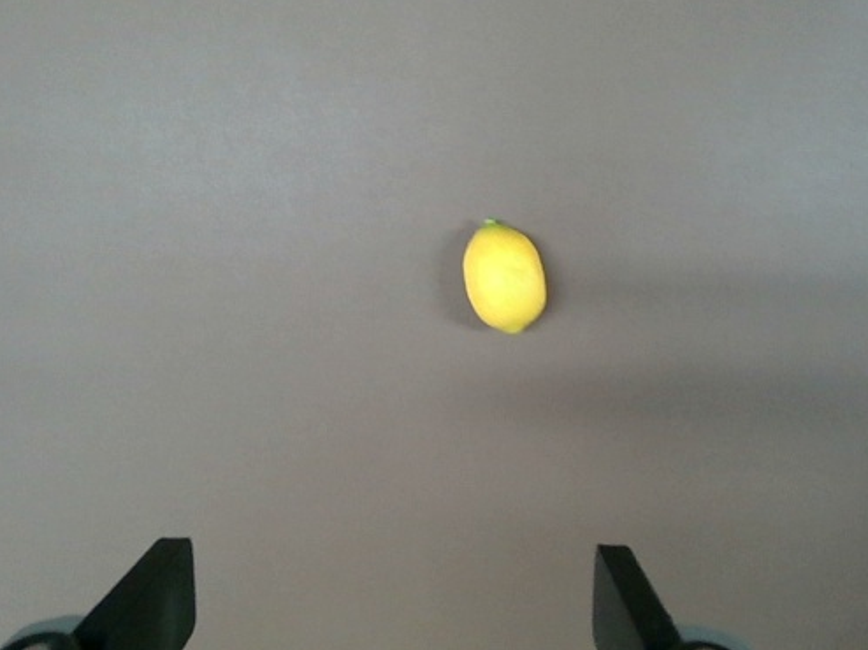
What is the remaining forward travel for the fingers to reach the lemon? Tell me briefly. 36.7 cm more.
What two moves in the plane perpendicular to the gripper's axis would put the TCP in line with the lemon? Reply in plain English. 6.1 cm to the right and 6.4 cm up to line up with the lemon.
